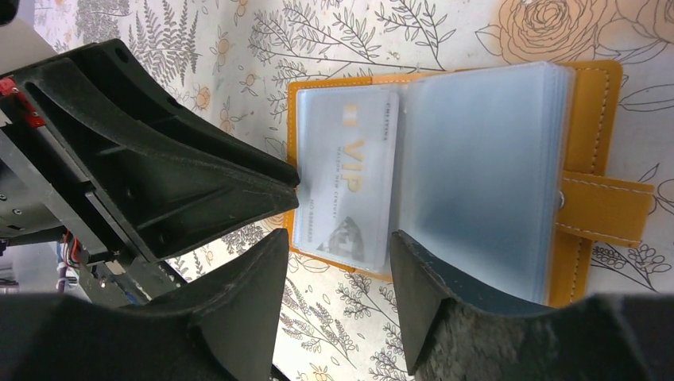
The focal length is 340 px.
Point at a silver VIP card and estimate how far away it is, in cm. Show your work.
Location: (347, 115)
Edges: (339, 262), (348, 87)
Apparent size = √((348 − 339)² + (262 − 87)²) = 175 px
True size ≈ 9.2 cm
Depth = focal length × true size / apparent size = 340 × 9.2 / 175 = 17.9 cm
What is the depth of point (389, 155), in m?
0.17
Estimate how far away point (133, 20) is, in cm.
34.0
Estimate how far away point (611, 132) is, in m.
0.12
